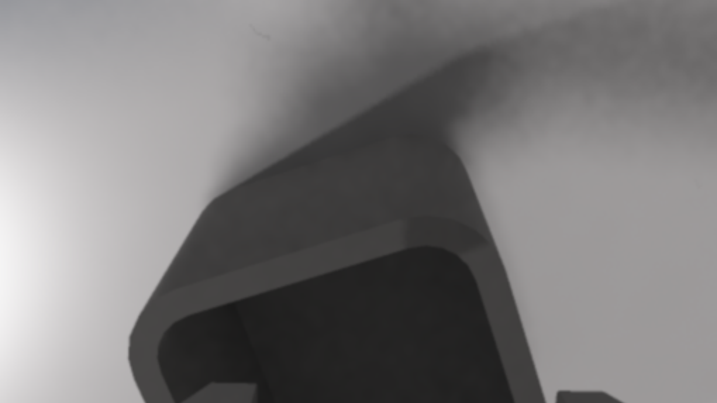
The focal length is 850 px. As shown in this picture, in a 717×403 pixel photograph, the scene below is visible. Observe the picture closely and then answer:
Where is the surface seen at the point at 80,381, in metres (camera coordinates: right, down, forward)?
(-0.078, 0.050, 0.236)

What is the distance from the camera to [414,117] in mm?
212

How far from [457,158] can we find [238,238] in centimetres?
6.2

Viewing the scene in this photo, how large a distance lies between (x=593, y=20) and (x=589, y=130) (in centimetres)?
2.7

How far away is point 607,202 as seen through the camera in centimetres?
21.8

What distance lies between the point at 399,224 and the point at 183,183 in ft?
0.276

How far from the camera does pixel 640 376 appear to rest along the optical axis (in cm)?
23.3

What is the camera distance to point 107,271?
0.741 ft

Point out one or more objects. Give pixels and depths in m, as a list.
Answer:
- bin (358,330): 0.227 m

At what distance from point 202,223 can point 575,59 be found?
97 mm

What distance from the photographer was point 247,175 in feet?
0.713

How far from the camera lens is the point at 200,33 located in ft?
0.678

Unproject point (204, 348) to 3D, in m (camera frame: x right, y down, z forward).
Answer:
(-0.035, 0.033, 0.191)

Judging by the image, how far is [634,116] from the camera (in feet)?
0.693

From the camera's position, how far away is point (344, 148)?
0.215 meters
